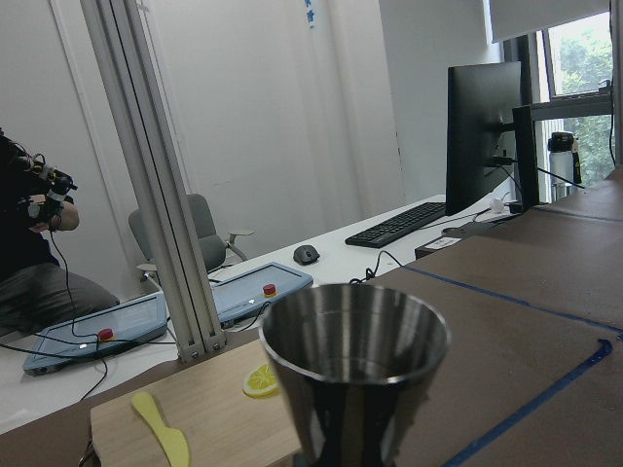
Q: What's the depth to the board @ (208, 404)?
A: roughly 520 millimetres
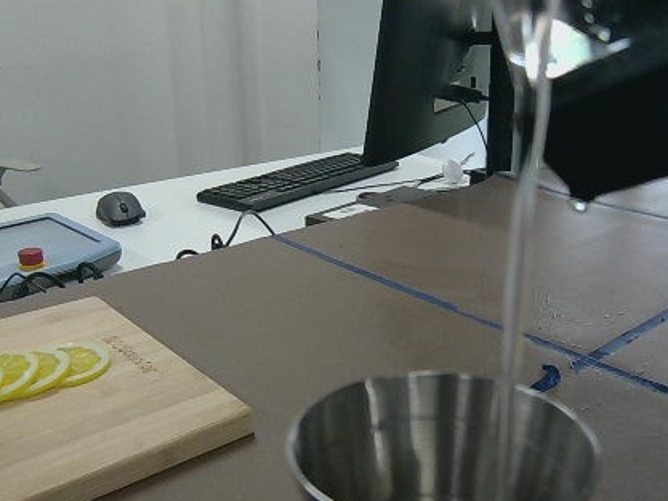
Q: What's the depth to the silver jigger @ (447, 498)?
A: roughly 200 millimetres
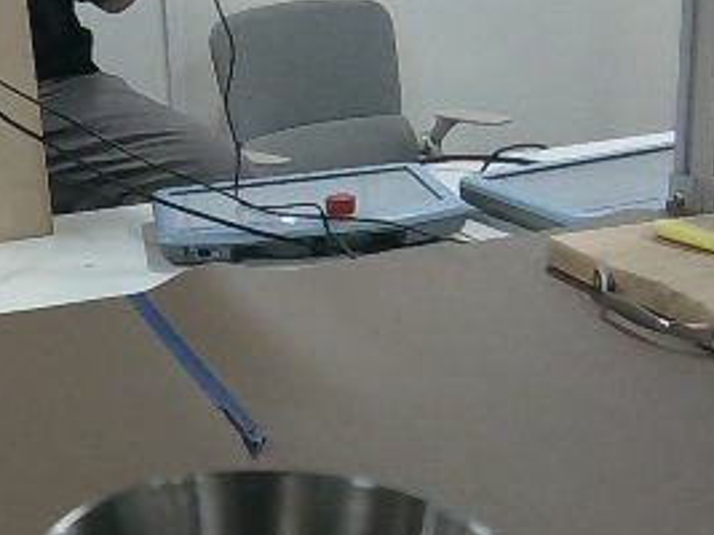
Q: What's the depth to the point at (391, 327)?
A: roughly 667 millimetres
